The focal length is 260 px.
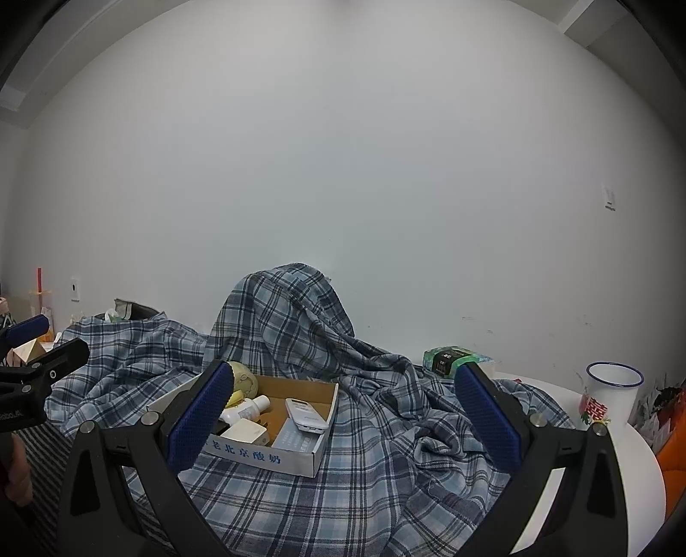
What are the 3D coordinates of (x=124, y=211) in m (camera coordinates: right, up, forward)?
(-0.716, 0.246, 0.619)

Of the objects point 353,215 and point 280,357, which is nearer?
point 280,357

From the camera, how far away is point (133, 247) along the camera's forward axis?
0.627 meters

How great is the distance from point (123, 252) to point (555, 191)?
4.497 ft

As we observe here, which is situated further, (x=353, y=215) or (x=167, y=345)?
(x=353, y=215)

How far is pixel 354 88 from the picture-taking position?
57.2 centimetres

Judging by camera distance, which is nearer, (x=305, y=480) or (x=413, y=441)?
(x=305, y=480)

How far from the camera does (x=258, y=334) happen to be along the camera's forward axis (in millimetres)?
481

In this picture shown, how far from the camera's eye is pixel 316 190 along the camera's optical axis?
601 millimetres

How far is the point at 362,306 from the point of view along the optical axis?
619mm

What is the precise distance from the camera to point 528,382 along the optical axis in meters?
0.432

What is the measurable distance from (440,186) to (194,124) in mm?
731

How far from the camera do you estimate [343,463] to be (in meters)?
0.260

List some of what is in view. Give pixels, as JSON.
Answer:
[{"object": "cloth", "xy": [377, 428]}]

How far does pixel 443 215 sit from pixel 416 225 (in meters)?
0.078

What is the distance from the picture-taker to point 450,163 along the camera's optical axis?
1.908 ft

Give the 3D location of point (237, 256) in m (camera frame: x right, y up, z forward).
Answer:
(-0.260, 0.074, 0.619)

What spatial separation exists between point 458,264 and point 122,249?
3.288 ft
